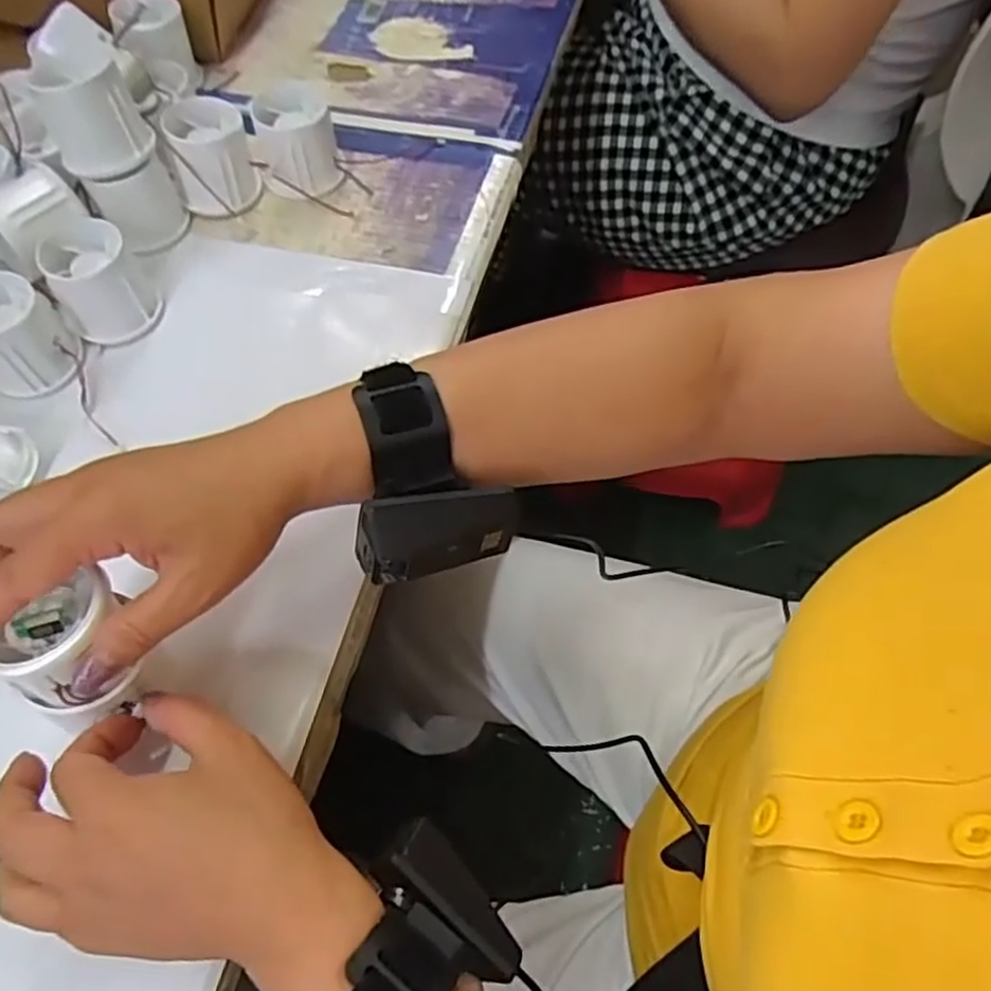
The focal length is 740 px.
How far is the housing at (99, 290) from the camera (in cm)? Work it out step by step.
Edge pixels: (60, 226), (142, 337)
Real size: about 8.6 cm
Size in pixels = sqrt((142 - 60)^2 + (337 - 226)^2) = 138 px
Distance from the camera = focal length * real size / size in pixels = 740 * 8.6 / 138 = 46.1 cm
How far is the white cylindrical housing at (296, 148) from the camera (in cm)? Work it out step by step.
Edge pixels: (285, 81), (312, 199)
Real size: about 8.3 cm
Size in pixels = sqrt((312 - 285)^2 + (199 - 81)^2) = 121 px
Distance from the camera = focal length * real size / size in pixels = 740 * 8.3 / 121 = 50.8 cm
